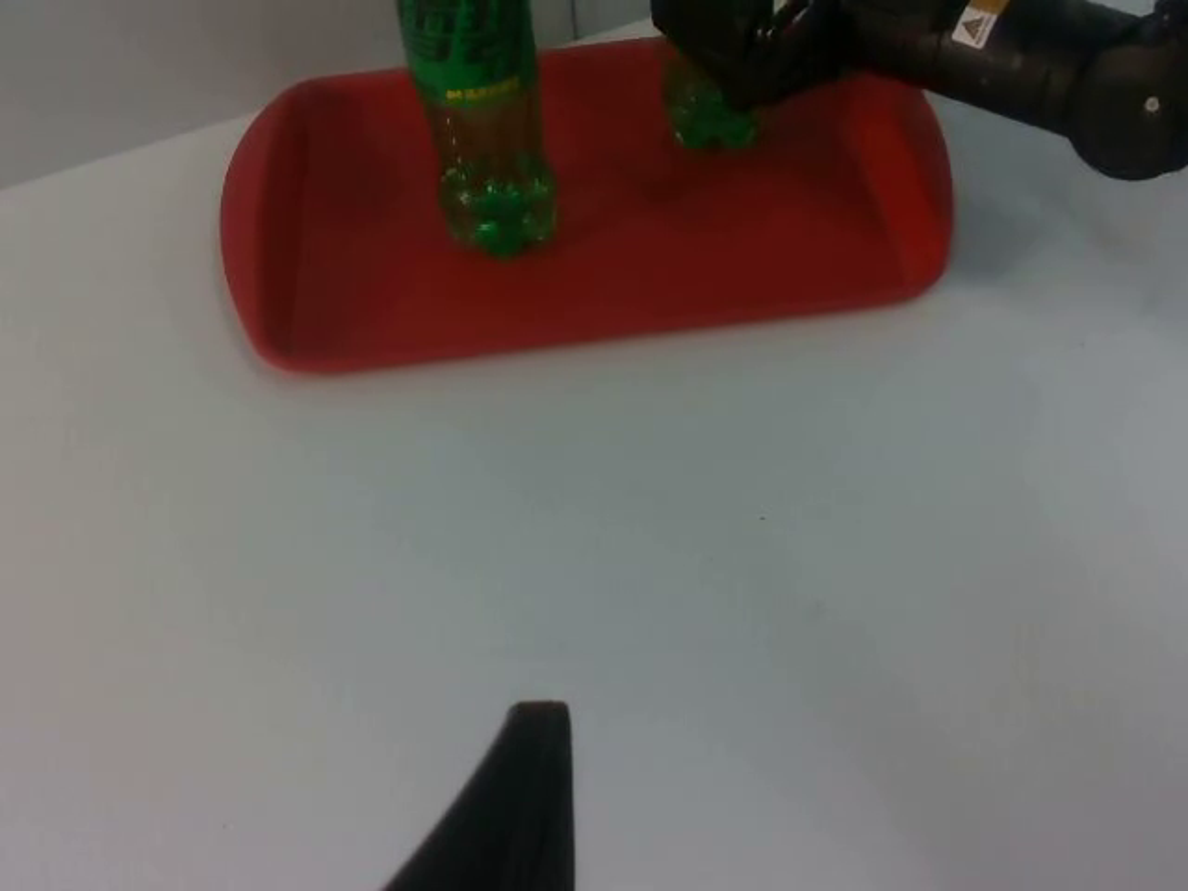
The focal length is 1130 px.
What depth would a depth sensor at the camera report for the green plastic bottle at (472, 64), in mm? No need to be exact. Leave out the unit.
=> 520
